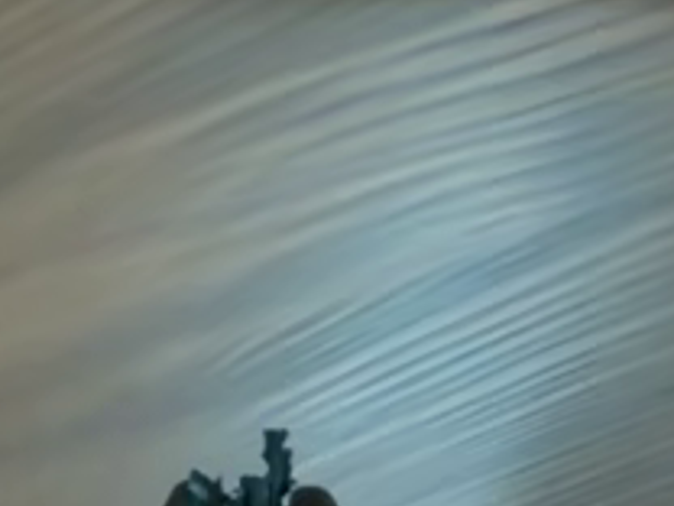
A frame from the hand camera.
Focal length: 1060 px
Operator: For this image, determine the depth of pixel x=95, y=371. Give it in centimeters.
Robot: 32.1
Operator: Find the depth of pixel x=354, y=98. Give it in centimeters.
Robot: 31.8
Operator: Say the depth of pixel x=309, y=199. Give it in centimeters.
Robot: 31.7
Operator: Report the depth value at pixel x=131, y=433. Give it in centimeters.
Robot: 31.7
Operator: Where along the depth axis is pixel x=127, y=56, counting from the camera (centimeters)?
Robot: 33.3
Operator: Give an estimate of the distance between pixel x=523, y=267 and pixel x=665, y=60. Give it in centimeters.
Robot: 7.3
Operator: What's the z-distance of pixel x=665, y=60 from the camera (centimeters)?
Robot: 30.4
